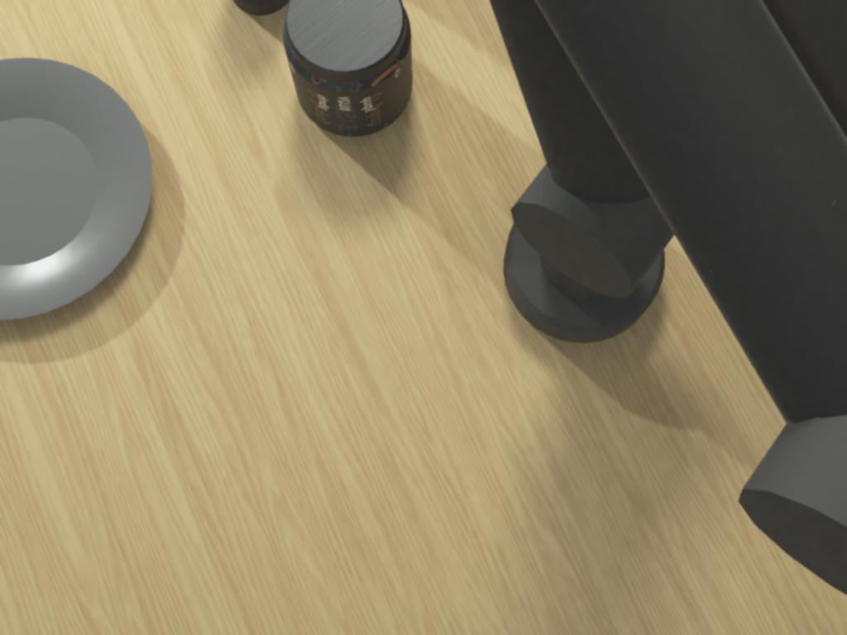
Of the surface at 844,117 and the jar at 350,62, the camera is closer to the jar at 350,62.
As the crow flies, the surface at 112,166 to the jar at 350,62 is 20.7 cm.
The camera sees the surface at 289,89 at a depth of 82.0 cm.
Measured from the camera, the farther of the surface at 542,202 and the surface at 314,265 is the surface at 314,265.
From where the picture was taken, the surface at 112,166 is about 79.5 cm away.
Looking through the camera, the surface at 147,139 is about 81.1 cm away.
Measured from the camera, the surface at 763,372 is 37.0 cm away.
